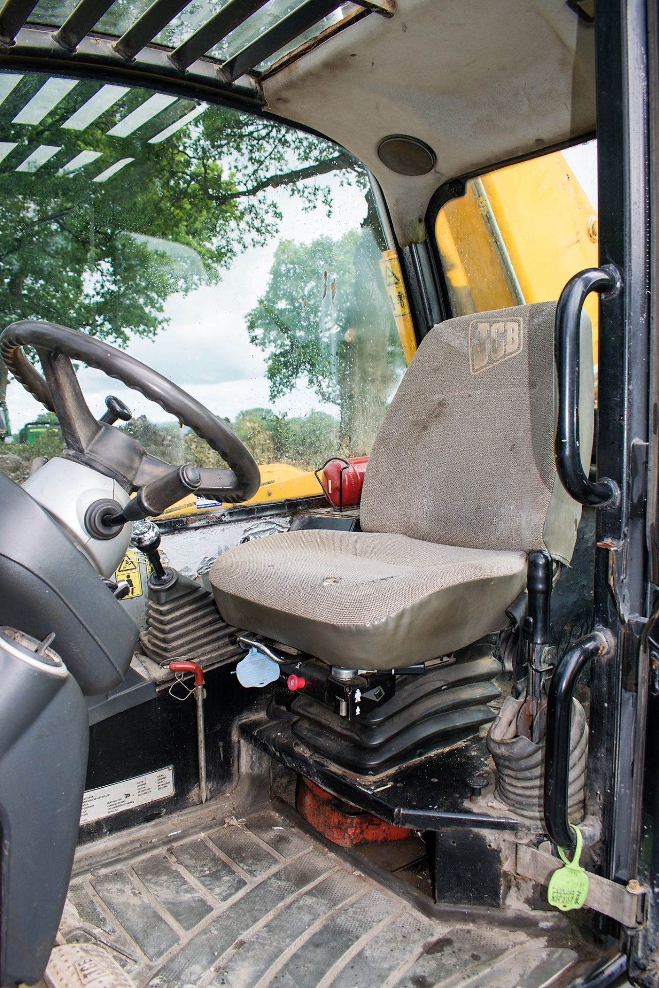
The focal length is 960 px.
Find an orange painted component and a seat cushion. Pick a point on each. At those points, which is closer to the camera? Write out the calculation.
Orange painted component: pixel (342, 818), depth ≈ 175.7 cm
Seat cushion: pixel (365, 595), depth ≈ 137.3 cm
Compare the depths: 137.3 < 175.7
Closer: seat cushion
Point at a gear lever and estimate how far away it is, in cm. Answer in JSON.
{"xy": [150, 550], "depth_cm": 177.6}
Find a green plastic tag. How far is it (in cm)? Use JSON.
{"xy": [569, 880], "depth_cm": 134.2}
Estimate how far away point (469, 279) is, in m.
2.20
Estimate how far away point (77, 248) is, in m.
1.81
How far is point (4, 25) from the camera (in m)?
1.51
